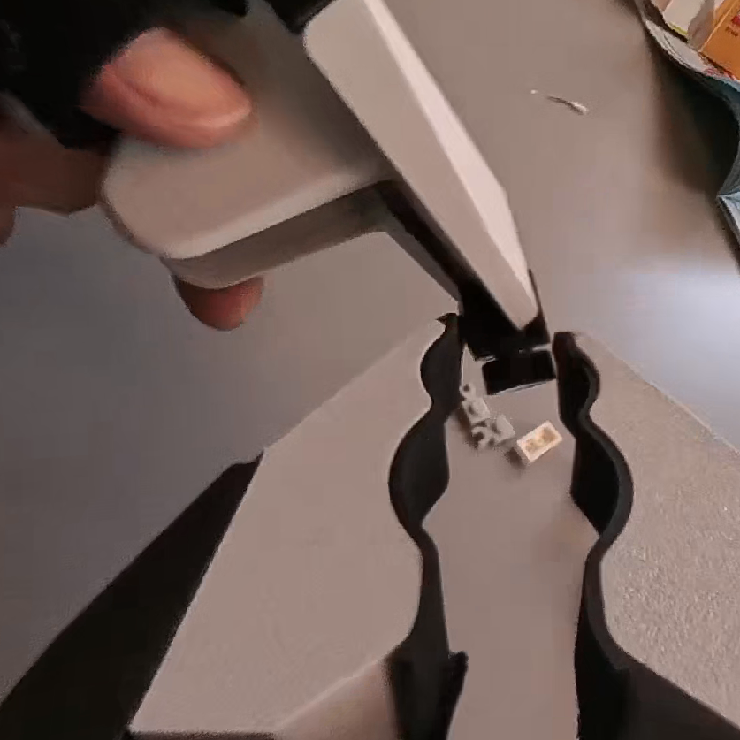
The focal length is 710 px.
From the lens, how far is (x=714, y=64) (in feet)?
1.331

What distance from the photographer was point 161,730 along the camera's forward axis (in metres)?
0.068

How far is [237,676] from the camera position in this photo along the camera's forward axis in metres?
0.071

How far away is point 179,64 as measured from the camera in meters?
0.123

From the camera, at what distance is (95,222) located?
0.727 feet

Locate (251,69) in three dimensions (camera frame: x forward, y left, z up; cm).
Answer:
(13.2, 1.8, 5.1)

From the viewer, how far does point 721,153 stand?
0.359m

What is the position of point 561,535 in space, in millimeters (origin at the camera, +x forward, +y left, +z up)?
(209, -60, -51)

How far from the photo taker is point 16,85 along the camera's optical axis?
0.123m

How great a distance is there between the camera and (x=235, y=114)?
0.128 meters

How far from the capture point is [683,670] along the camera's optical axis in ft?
0.210
